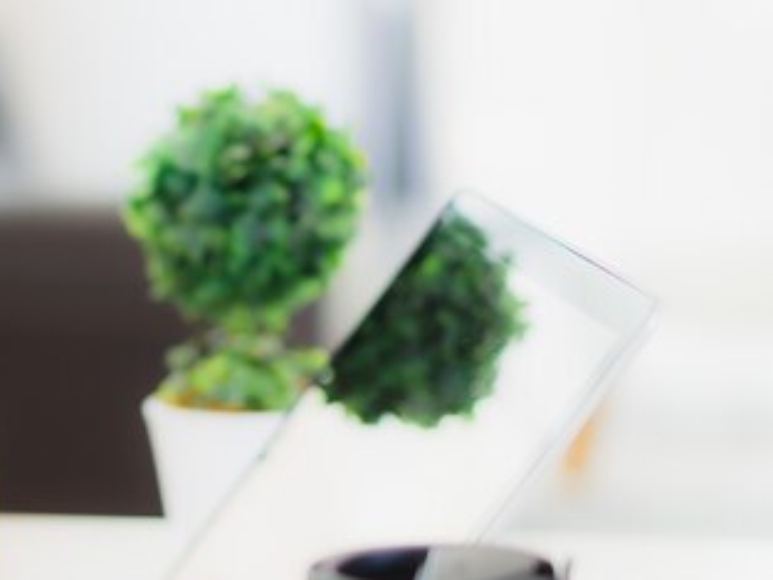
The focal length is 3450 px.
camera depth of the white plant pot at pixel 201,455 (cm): 160.5
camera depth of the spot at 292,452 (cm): 146.1
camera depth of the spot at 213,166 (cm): 161.9
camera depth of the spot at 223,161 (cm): 161.7
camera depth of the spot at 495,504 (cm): 119.6
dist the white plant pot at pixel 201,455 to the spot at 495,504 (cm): 41.7
